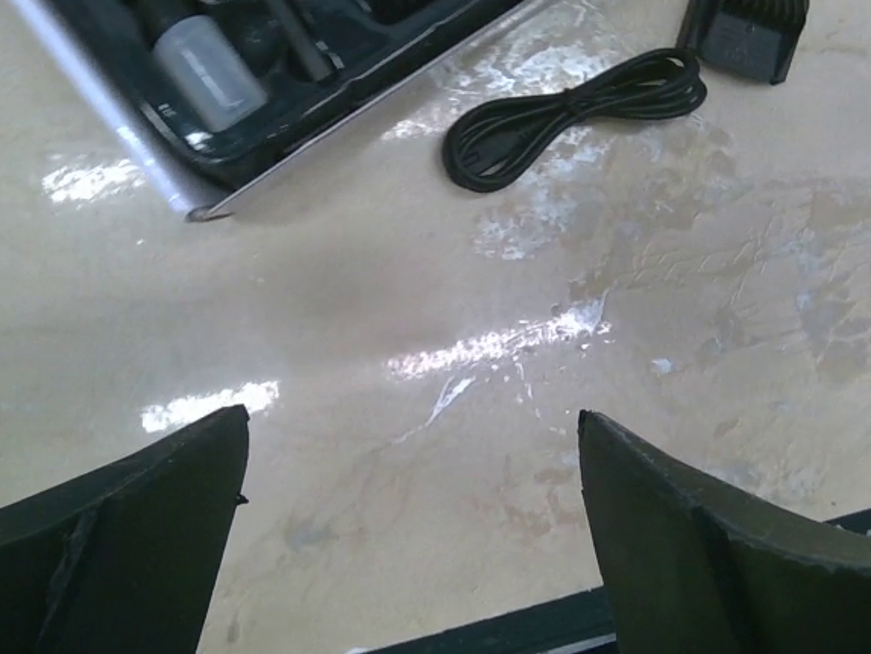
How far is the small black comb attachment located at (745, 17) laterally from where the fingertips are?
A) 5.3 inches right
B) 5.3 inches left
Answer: A
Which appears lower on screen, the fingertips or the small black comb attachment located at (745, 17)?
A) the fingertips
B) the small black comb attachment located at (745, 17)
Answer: A
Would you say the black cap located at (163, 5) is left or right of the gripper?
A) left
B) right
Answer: A
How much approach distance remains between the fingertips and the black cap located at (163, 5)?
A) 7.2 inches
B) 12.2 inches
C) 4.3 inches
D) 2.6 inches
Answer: C
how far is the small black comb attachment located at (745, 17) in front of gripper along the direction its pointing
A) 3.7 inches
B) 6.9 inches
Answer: B
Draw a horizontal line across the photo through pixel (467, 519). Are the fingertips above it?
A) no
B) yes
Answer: B
